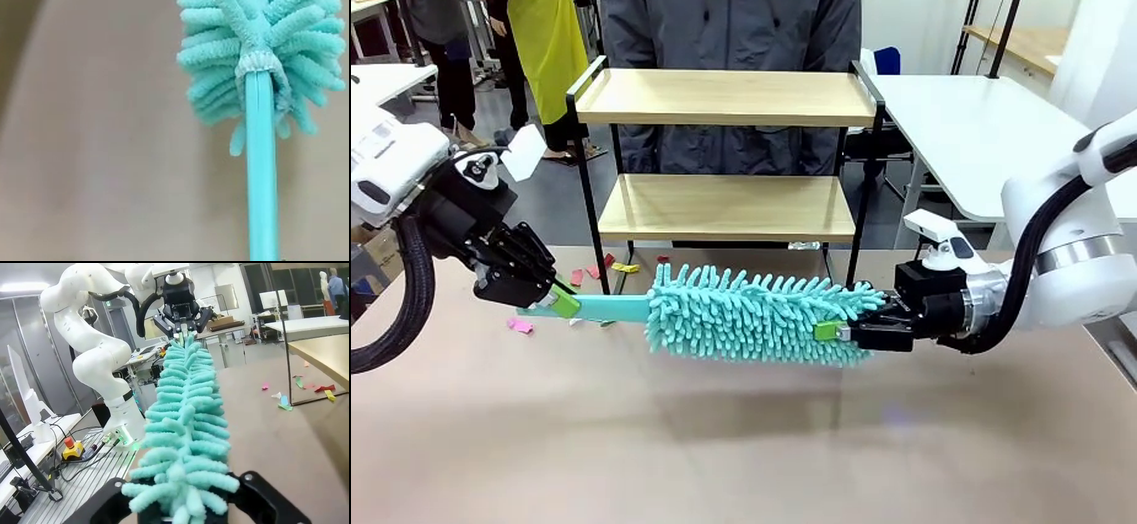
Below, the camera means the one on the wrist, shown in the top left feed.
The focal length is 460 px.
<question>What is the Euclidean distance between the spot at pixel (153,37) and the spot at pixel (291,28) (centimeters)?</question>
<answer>28.9</answer>
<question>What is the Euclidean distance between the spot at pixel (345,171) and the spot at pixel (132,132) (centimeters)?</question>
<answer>18.3</answer>
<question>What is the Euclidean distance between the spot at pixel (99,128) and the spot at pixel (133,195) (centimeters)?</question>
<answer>6.8</answer>
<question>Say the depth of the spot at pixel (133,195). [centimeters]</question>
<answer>37.3</answer>
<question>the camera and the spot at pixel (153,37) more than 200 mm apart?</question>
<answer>Yes</answer>
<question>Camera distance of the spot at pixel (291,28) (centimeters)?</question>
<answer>15.3</answer>
